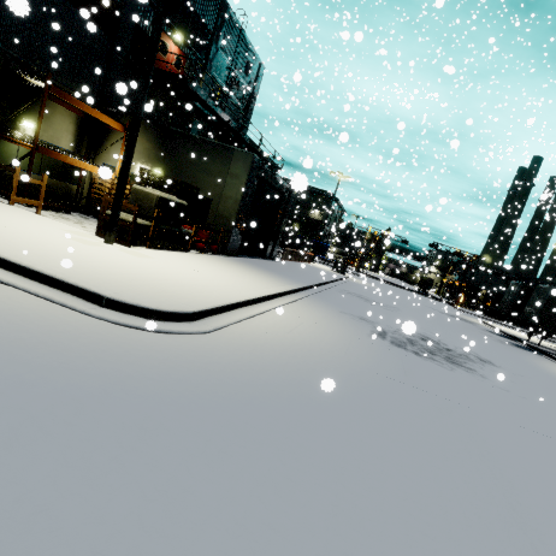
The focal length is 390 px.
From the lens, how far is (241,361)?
597 cm

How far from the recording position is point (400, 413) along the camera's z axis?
5.69 meters

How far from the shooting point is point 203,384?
188 inches

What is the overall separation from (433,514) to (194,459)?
2287 mm

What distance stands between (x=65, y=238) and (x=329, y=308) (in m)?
8.62

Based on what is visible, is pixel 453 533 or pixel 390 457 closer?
pixel 453 533

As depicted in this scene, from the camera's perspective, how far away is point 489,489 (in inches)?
158

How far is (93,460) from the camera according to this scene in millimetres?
2919

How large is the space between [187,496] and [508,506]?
3484mm

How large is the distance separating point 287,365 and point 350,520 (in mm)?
3566

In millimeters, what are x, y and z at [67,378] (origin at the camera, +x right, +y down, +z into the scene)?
(-2103, 1045, 4052)

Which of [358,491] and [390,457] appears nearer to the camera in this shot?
[358,491]

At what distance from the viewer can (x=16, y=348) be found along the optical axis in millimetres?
4375

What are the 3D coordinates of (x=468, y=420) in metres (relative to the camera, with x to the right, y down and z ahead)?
(3.40, 2.55, 6.30)

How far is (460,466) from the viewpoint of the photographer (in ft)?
14.5

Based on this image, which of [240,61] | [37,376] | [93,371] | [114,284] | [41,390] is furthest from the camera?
[240,61]

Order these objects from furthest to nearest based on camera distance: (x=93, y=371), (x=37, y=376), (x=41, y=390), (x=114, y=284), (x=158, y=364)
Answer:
(x=114, y=284) → (x=158, y=364) → (x=93, y=371) → (x=37, y=376) → (x=41, y=390)

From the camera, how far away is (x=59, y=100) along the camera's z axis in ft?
60.7

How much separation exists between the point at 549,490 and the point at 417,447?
6.06ft

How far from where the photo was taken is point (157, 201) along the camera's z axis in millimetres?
13322

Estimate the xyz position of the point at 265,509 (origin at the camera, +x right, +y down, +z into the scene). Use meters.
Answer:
(-0.10, 1.80, 2.82)

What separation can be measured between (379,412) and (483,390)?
16.4 feet

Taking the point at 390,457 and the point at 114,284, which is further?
the point at 114,284
